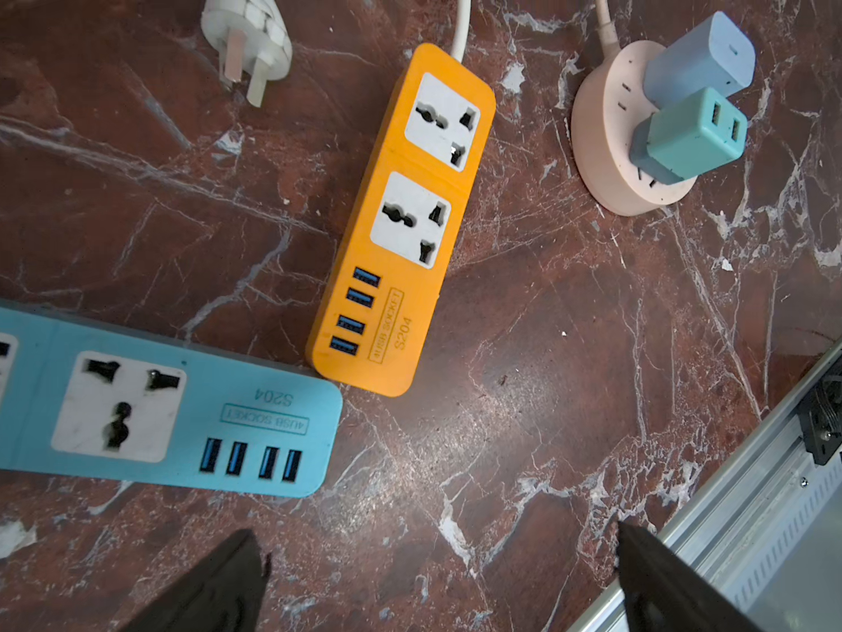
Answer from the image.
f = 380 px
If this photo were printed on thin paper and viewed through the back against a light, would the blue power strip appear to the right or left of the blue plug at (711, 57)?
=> right
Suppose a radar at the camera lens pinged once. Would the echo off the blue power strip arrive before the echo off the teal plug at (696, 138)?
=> yes
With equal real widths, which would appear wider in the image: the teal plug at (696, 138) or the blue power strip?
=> the blue power strip
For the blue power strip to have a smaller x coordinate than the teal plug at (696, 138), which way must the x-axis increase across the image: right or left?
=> right
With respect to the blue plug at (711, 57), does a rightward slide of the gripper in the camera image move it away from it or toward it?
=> toward it
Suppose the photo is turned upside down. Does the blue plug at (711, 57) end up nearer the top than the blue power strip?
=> no
